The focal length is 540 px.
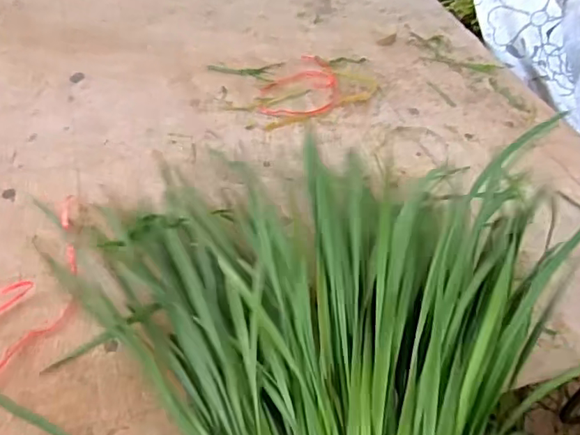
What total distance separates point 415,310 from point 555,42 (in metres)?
0.66

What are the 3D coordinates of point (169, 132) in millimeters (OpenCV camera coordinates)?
(-144, -101, 637)

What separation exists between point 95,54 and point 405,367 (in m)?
0.61

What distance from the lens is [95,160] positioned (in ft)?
1.96

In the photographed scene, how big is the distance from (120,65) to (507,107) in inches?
20.50

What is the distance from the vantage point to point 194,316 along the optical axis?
43.2 cm

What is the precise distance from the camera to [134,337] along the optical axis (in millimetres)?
437

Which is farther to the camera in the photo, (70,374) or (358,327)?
(70,374)

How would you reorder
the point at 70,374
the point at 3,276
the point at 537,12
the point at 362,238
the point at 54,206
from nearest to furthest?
the point at 362,238 → the point at 70,374 → the point at 3,276 → the point at 54,206 → the point at 537,12

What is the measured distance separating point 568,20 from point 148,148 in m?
0.66

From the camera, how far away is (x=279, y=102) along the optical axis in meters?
0.69

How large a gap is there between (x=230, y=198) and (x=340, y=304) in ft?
0.79

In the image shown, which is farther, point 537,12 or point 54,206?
point 537,12

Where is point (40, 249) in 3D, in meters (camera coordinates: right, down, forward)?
(-0.234, 0.030, 0.501)

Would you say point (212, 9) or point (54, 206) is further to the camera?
point (212, 9)

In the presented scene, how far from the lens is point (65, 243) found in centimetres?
50.6

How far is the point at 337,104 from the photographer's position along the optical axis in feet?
2.29

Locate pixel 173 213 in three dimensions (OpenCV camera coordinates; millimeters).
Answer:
(-117, -4, 535)

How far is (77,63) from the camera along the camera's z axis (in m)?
0.71

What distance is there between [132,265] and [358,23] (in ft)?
1.81

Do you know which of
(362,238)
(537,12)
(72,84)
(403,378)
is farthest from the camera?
(537,12)

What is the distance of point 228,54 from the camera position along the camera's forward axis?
758mm

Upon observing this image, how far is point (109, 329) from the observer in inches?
17.72
